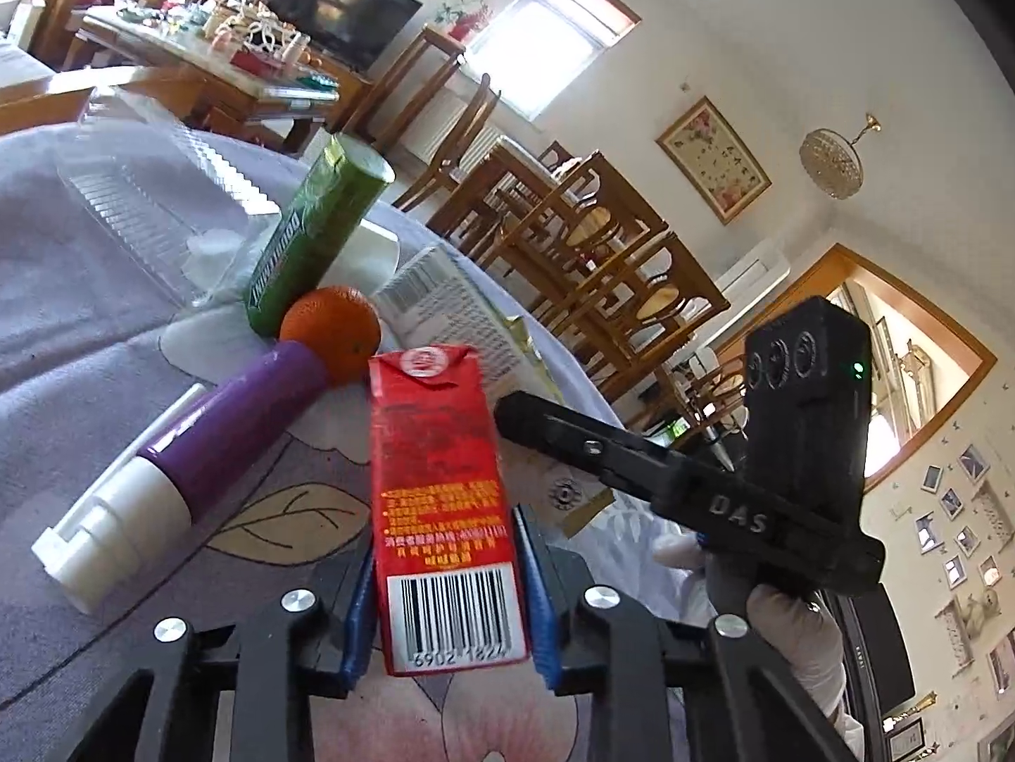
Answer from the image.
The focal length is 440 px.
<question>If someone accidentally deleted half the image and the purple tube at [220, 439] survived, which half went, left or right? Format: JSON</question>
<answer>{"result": "right"}</answer>
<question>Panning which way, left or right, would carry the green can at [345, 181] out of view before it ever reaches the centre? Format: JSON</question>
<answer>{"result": "right"}</answer>
